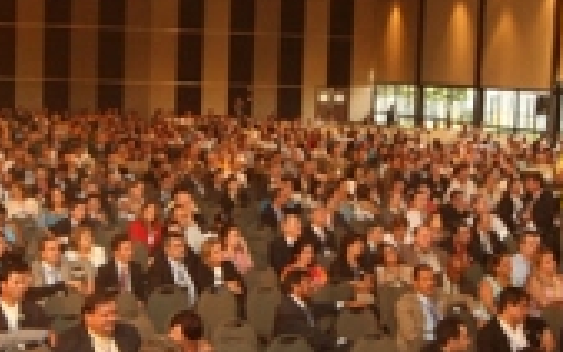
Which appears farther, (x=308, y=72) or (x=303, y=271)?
(x=308, y=72)

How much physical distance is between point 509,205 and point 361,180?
10.1 ft

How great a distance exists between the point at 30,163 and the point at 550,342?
12898 mm

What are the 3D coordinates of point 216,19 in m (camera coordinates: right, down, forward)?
(-2.50, -6.04, 45.53)

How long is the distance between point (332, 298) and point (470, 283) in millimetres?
1697

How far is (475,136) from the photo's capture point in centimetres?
2960

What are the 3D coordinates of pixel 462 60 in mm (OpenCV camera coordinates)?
(5959, -3805, 39341)

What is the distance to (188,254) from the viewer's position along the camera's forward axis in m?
11.0

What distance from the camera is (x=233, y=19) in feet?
150

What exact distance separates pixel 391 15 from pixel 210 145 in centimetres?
2112

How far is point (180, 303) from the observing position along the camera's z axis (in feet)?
32.4

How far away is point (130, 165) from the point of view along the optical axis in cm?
2090

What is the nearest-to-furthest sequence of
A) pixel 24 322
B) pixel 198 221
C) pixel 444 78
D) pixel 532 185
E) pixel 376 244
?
pixel 24 322 → pixel 376 244 → pixel 198 221 → pixel 532 185 → pixel 444 78

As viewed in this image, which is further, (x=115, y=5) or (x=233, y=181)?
(x=115, y=5)

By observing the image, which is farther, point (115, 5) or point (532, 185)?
point (115, 5)

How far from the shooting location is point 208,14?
4549 centimetres

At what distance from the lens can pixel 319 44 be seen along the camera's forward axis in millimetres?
46462

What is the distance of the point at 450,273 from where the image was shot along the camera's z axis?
445 inches

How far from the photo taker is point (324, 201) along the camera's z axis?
1513 cm

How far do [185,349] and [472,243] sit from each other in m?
6.11

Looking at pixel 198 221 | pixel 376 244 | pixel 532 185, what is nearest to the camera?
pixel 376 244

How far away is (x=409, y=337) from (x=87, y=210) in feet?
17.3

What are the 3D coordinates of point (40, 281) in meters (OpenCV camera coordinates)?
(-2.07, 0.91, 10.10)
